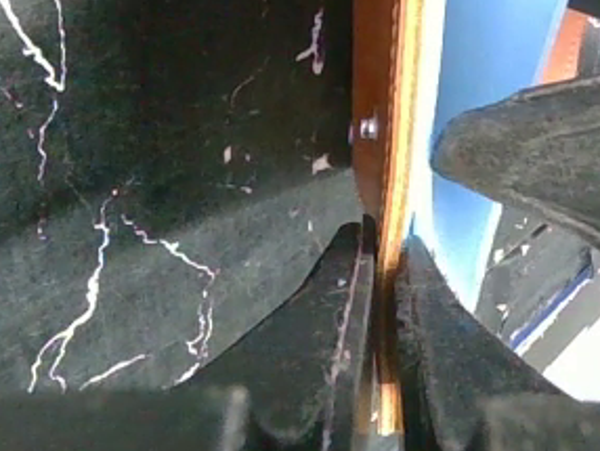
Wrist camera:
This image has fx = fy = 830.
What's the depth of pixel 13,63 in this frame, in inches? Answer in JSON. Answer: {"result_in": 5.2}
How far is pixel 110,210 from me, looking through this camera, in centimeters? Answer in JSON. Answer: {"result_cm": 16.3}
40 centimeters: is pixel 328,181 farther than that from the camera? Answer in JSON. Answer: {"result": false}
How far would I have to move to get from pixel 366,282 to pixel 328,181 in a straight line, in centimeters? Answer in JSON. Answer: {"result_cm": 9.9}
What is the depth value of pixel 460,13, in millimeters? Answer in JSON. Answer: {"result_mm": 135}
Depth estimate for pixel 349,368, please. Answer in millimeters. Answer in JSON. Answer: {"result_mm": 87}
